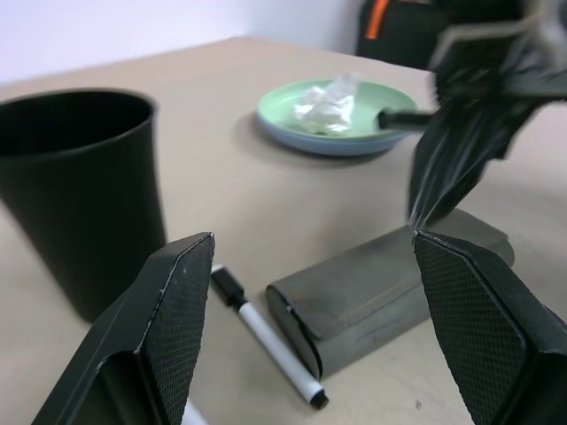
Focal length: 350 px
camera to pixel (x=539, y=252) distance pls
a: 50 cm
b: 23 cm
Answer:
b: 23 cm
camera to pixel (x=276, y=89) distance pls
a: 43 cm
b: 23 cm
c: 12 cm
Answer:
a: 43 cm
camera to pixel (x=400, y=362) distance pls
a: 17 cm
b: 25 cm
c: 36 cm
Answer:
a: 17 cm
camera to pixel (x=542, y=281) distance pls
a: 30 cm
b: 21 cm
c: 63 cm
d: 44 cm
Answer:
b: 21 cm
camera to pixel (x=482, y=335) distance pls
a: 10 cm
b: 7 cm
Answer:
b: 7 cm
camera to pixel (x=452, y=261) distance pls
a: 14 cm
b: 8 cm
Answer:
b: 8 cm
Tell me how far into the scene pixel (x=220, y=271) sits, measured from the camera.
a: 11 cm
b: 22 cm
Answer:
b: 22 cm
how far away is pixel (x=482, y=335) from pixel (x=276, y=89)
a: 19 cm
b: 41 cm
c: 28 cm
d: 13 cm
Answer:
b: 41 cm
